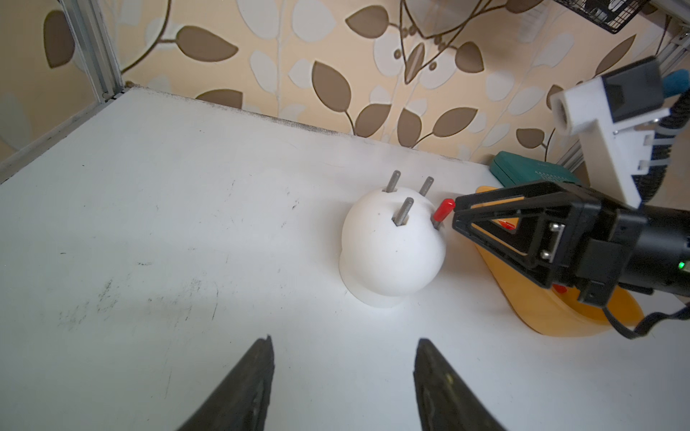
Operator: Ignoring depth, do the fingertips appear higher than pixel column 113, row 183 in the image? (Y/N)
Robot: N
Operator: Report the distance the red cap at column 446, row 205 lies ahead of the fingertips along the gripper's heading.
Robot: around 14 cm
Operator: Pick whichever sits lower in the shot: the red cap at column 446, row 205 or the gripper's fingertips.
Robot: the gripper's fingertips
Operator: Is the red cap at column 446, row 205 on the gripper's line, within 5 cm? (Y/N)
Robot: N
